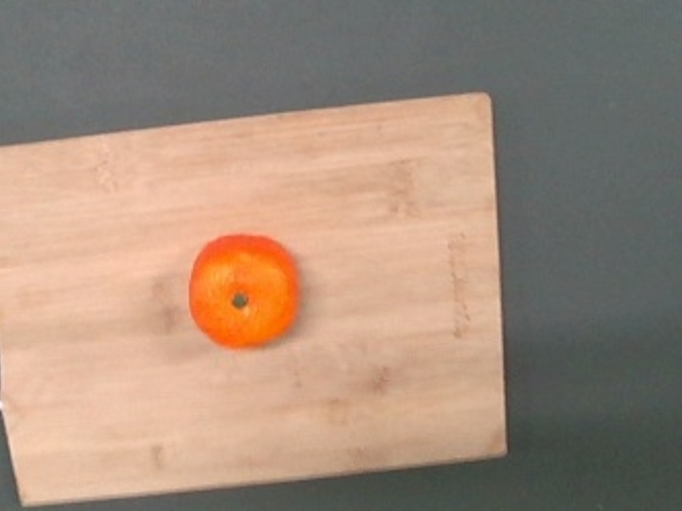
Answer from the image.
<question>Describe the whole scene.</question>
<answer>A light wooden board with visible grain lies slightly tilted on a plain dark grey surface, running out of view on the left. A single round orange fruit with a small greenish stem spot rests on it. Nothing else is on the board.</answer>
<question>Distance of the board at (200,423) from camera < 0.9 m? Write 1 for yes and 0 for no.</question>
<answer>1</answer>
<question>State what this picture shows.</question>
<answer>An orange citrus fruit sits on a light wooden board that lies on a dark grey surface.</answer>
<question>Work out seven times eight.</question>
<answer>Seven times eight is 56.</answer>
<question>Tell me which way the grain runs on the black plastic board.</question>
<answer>The board is actually light brown wood, and its grain runs roughly left to right.</answer>
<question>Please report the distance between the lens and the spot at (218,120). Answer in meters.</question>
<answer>0.483</answer>
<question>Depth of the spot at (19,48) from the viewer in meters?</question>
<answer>0.471</answer>
